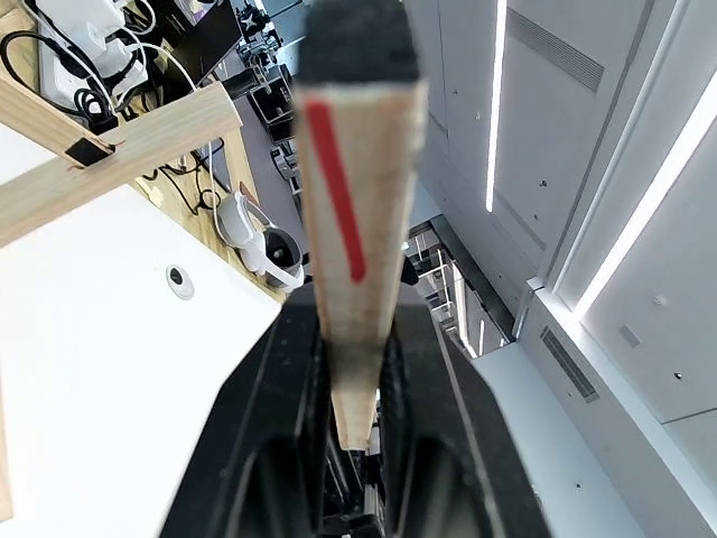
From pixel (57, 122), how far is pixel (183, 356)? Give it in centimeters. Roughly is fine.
My estimate is 31cm.
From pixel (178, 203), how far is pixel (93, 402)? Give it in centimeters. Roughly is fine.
My estimate is 43cm.
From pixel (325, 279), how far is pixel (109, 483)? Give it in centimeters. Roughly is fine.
My estimate is 35cm.
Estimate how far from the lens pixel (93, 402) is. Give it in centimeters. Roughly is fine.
Maybe 31cm.
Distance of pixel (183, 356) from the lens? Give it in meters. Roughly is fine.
I'd estimate 0.45m.
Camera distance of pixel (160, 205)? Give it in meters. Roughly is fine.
Looks like 0.57m.
